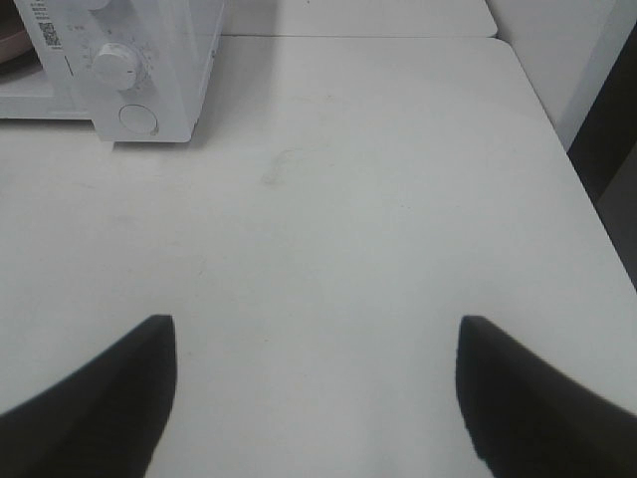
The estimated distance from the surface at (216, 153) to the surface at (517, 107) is 357 mm.
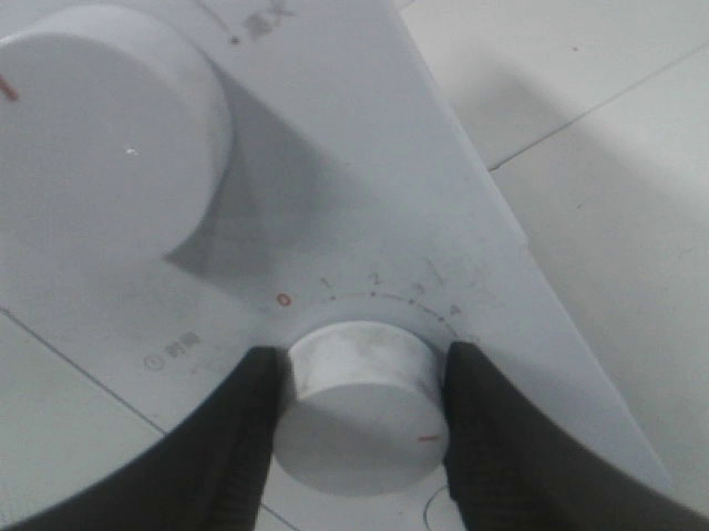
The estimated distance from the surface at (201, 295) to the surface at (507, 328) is 67 mm.
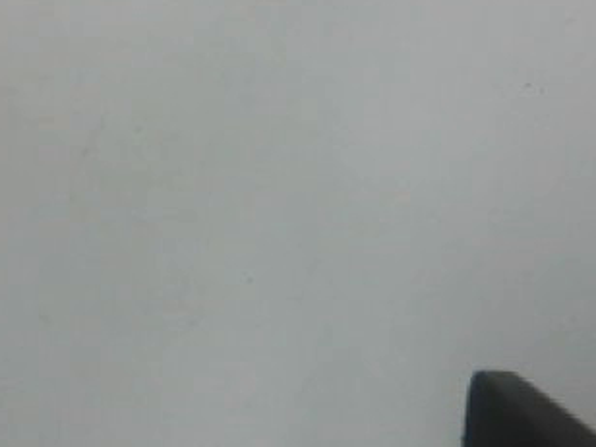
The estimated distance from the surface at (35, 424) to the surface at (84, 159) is 112 mm.
